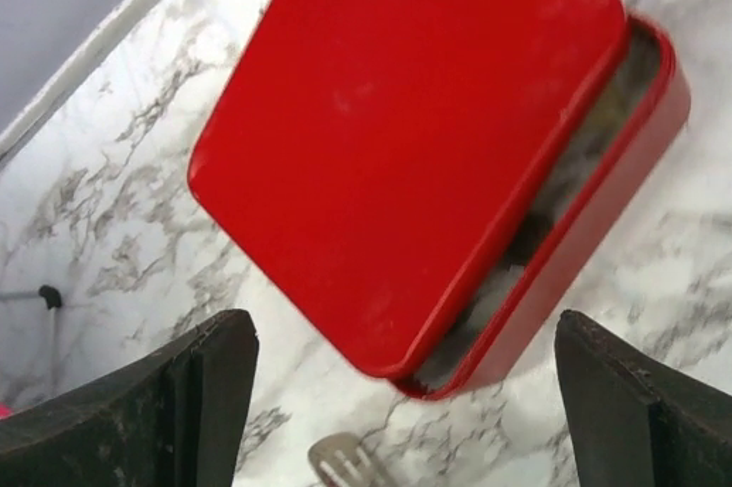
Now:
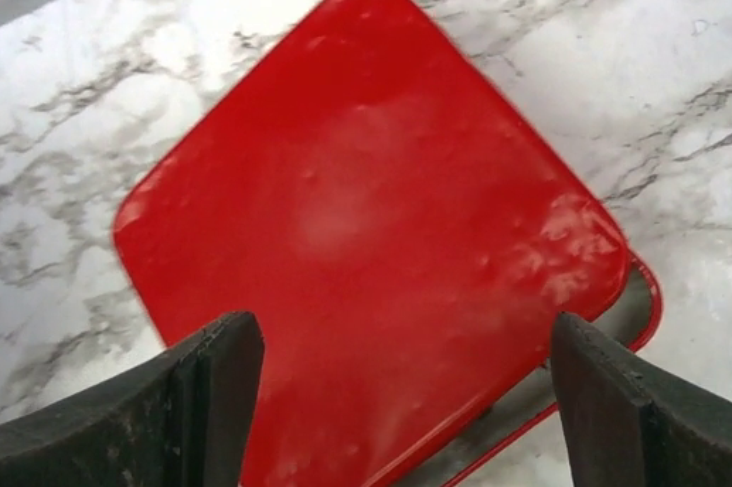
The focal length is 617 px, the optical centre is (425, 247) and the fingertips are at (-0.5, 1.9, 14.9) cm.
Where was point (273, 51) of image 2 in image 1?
out of view
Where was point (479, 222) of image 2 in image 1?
[482, 35]
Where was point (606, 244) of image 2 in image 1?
out of view
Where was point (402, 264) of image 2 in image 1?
[426, 100]
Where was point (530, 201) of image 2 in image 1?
out of view
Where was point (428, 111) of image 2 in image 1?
out of view
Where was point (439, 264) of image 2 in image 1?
[456, 85]
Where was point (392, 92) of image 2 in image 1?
out of view
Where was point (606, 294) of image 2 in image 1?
[611, 40]
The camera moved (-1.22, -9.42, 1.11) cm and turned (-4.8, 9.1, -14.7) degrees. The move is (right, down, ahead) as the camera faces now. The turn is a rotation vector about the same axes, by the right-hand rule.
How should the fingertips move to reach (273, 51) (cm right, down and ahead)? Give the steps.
In image 1: out of view, so can't triangulate
Depth ≈ 28.0 cm
Right of the camera = (x - centre x) * depth / focal length = (273 - 425) * 28.0 / 617 = -6.9 cm
Down from the camera = (y - centre y) * depth / focal length = (51 - 247) * 28.0 / 617 = -8.9 cm
From the fingertips = (right, down, depth) - fingertips = (-6.9, -8.9, 28.0) - (-0.5, 1.9, 14.9) = (-6.4, -10.8, 13.1) cm
Is that point where the fingertips would close? no
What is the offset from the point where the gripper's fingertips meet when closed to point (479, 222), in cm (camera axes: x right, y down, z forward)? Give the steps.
In image 1: (482, 35)
Lens distortion: small
Without the rotation = (482, 35) rotated by (4.8, -9.1, 14.7) degrees = (445, -12)
Parallax in y = -12 - 222 = -234 px
Pixels from centre = -12 - 247 = -259 px
Depth = (focal length * move down - pixels from centre * move ahead) / parallax = (617 * (-9.42) - (-259) * 1.11) / (-234) = (-5812.14 - (-287.49)) / (-234) = -5524.65 / (-234) = 23.6 cm
Right of the camera = (x - centre x) * depth / focal length = (479 - 425) * 23.6 / 617 = 2.1 cm
Down from the camera = (y - centre y) * depth / focal length = (222 - 247) * 23.6 / 617 = -1.0 cm
From the fingertips = (right, down, depth) - fingertips = (2.1, -1.0, 23.6) - (-0.5, 1.9, 14.9) = (2.6, -2.9, 8.7) cm
Is that point where the fingertips would close? no
